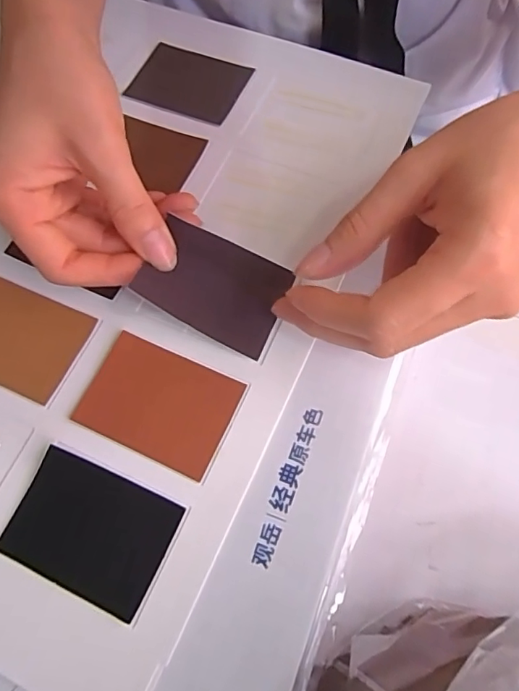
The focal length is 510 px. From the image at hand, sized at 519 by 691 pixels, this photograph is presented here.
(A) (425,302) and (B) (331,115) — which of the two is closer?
(A) (425,302)

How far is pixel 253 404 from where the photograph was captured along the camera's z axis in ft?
0.778

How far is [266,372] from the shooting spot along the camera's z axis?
24.1cm

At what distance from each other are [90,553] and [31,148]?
0.171 m

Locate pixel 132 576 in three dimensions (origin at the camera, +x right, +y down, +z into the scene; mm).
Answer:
(-52, 95, 215)

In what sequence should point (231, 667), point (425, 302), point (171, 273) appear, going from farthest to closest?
point (171, 273) → point (231, 667) → point (425, 302)

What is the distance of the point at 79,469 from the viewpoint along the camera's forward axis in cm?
23.2

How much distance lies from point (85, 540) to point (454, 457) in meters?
0.174

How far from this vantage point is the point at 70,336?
255 millimetres

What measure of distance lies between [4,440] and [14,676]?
95 millimetres

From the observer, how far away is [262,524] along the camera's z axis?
0.727 feet

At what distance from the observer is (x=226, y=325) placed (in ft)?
0.799

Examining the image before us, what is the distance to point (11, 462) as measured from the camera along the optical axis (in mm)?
237

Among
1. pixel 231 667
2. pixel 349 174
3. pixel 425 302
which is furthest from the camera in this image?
pixel 349 174

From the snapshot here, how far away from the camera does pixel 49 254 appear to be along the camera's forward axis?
228 mm

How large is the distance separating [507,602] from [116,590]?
6.75 inches

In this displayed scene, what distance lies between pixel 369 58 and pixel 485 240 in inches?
8.26

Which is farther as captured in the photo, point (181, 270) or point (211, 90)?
point (211, 90)

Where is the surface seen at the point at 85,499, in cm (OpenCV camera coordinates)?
(-7.6, 6.7, 22.8)

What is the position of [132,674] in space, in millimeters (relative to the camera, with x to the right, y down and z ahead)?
(-49, 128, 206)

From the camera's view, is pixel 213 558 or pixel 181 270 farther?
pixel 181 270

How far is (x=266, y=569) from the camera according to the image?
21.5 cm

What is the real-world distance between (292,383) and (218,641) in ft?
0.359
